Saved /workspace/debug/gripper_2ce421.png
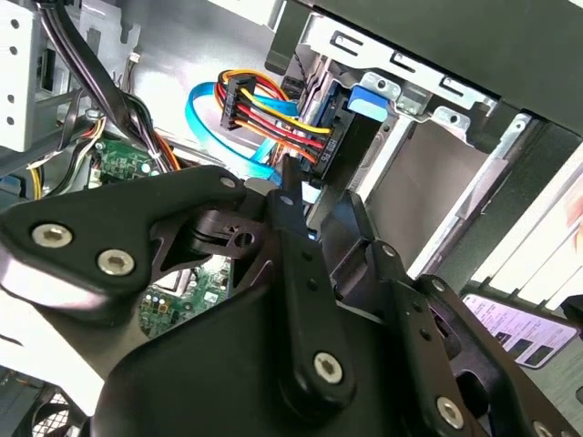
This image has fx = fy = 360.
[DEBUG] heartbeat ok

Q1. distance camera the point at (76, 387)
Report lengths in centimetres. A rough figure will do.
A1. 7

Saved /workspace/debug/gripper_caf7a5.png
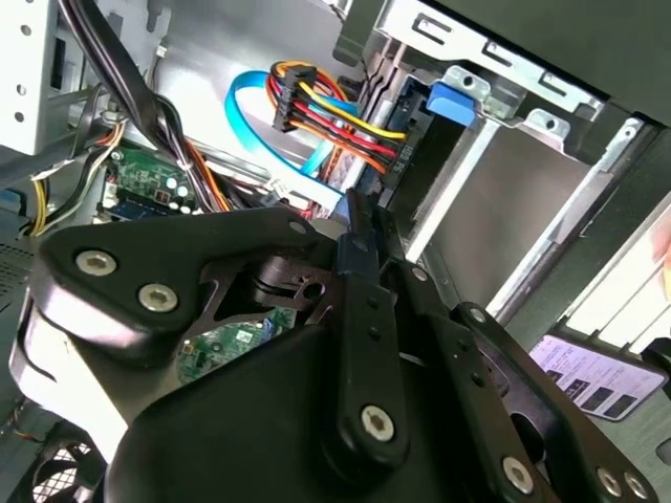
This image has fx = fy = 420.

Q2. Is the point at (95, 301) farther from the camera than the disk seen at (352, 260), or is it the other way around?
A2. disk seen at (352, 260)

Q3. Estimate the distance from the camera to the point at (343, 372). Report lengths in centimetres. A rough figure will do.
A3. 7

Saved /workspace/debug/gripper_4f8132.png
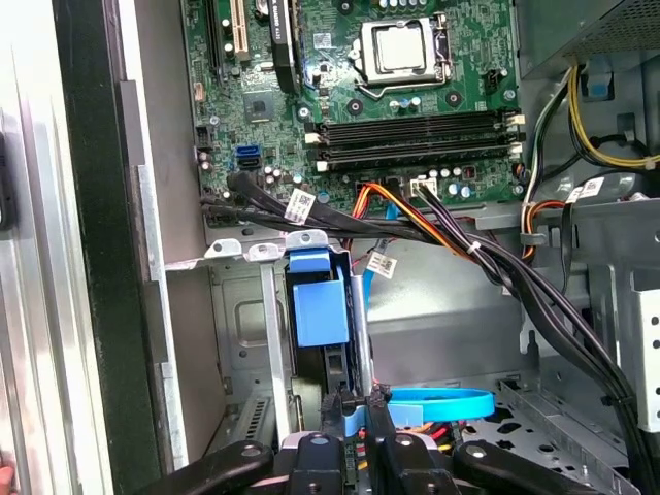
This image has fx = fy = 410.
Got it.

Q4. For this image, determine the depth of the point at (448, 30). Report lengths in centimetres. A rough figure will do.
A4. 30

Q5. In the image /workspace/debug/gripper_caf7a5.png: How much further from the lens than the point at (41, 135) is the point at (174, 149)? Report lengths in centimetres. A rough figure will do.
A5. 9

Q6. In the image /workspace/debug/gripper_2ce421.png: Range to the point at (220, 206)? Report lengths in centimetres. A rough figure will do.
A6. 11

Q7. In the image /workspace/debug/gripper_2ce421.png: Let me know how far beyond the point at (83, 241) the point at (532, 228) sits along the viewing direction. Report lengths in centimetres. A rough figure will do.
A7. 30

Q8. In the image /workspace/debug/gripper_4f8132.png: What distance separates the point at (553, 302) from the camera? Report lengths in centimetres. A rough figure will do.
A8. 24

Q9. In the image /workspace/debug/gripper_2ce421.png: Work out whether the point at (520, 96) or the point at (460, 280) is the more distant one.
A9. point at (460, 280)

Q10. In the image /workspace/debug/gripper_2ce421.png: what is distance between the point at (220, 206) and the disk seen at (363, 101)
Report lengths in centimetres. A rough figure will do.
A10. 8

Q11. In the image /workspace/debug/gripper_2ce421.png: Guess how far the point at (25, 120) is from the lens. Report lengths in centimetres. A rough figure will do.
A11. 15

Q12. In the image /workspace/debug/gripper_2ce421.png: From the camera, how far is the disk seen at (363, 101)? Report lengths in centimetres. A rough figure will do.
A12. 15

